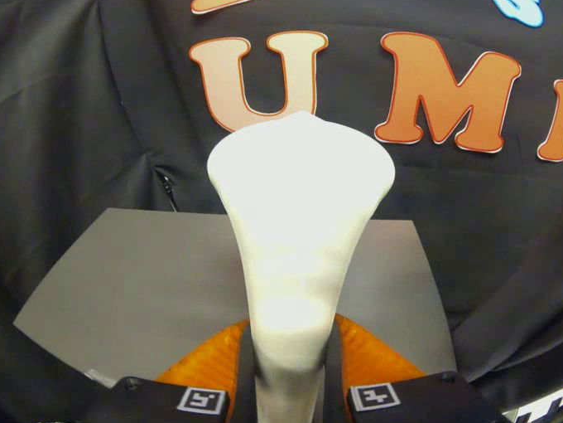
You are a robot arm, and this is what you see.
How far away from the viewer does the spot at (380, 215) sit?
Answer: The depth of the spot at (380, 215) is 31.9in.
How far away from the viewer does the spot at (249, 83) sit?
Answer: The depth of the spot at (249, 83) is 25.4in.
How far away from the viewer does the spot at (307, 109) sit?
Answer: The depth of the spot at (307, 109) is 26.0in.
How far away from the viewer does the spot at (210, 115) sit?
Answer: The depth of the spot at (210, 115) is 29.2in.
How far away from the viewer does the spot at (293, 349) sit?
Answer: The depth of the spot at (293, 349) is 4.1in.
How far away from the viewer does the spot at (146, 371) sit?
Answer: The depth of the spot at (146, 371) is 8.1in.
